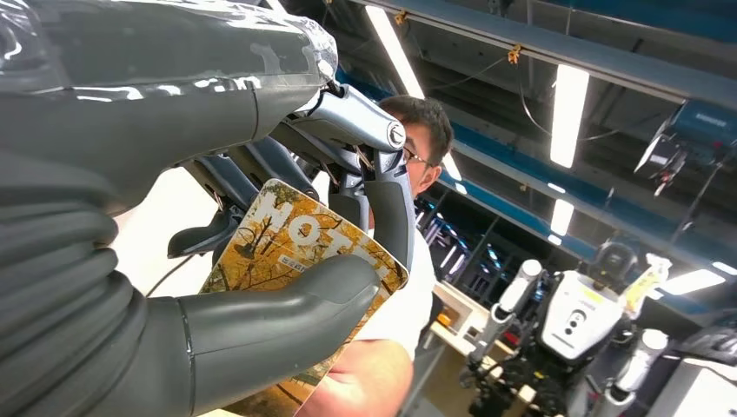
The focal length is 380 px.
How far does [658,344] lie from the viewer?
1.691m
